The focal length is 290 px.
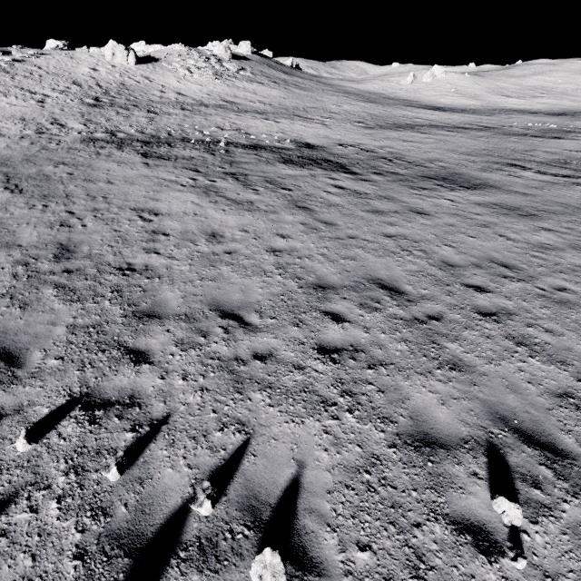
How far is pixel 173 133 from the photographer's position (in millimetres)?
22141

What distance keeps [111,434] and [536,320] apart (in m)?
8.92

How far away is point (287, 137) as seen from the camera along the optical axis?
75.4ft

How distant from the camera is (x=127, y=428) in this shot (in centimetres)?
444

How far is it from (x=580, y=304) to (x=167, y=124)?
28.5 metres

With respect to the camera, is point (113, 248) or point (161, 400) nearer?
point (161, 400)

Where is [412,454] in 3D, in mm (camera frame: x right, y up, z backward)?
(1806, -2424, -4297)

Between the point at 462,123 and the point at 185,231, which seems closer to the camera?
the point at 185,231

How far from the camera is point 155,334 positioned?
5992 millimetres

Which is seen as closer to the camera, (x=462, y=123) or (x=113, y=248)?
(x=113, y=248)

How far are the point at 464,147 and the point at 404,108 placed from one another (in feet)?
79.3

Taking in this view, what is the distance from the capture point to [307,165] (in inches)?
658

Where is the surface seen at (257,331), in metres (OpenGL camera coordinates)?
(-0.70, -0.88, -6.16)

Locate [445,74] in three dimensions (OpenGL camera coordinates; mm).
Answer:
(36764, 51211, -69000)

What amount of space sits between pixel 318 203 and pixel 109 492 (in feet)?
36.1

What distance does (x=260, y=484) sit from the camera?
3.92 metres

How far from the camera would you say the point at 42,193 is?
1155 centimetres

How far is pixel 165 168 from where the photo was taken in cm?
1511

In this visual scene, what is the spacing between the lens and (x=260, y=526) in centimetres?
356

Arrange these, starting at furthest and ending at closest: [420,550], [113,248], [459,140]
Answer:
[459,140] → [113,248] → [420,550]

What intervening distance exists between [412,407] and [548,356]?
3.44 m

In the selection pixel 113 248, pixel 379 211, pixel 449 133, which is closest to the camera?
pixel 113 248

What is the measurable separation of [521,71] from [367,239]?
359 feet
